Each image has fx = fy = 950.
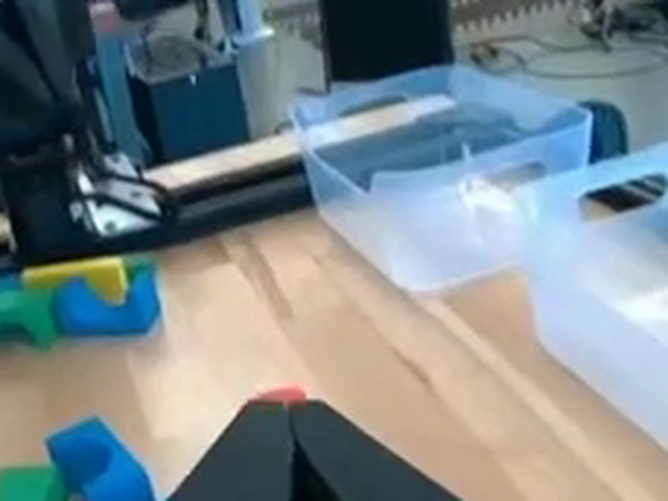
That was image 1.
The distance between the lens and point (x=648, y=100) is 3571 mm.
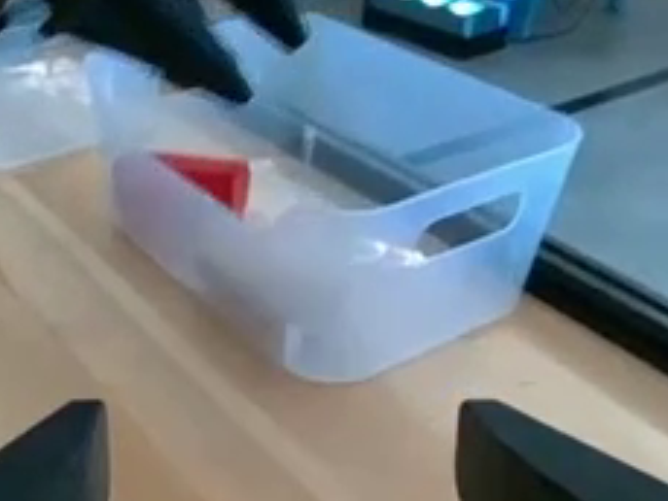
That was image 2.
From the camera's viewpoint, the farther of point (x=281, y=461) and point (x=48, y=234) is point (x=48, y=234).
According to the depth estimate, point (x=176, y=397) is 360 mm from the camera.
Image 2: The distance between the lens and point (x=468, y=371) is 393 mm.
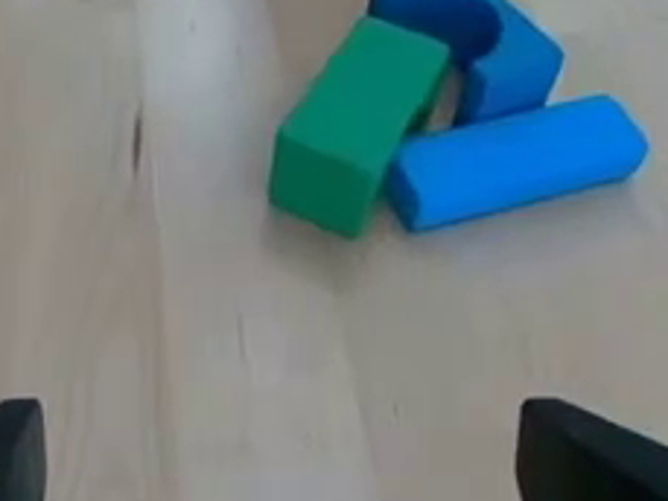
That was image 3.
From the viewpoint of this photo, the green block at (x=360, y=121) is 271 mm away.
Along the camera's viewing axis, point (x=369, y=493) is 231 mm out.
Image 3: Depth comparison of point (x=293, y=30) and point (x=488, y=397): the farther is point (x=293, y=30).
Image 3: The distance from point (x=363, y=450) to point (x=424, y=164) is 88 mm.
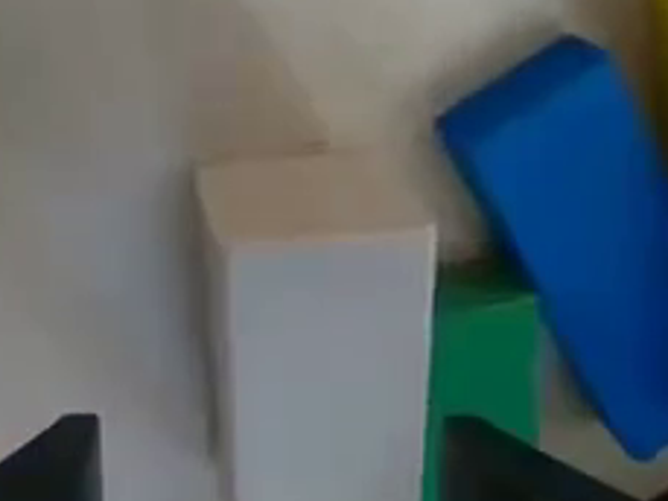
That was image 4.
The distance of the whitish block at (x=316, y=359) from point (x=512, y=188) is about 39 mm.
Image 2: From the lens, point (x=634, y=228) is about 2437 mm away.
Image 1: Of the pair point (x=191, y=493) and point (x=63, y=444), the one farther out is point (x=63, y=444).
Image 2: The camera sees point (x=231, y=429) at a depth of 349 mm.
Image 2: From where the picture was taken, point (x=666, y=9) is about 4133 mm away.
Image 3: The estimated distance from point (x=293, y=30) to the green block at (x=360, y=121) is 82 mm.
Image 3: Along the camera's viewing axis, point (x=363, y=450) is 239 mm out.
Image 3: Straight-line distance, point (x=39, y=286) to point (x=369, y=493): 107 mm.
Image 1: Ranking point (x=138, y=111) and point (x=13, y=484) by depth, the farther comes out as point (x=138, y=111).
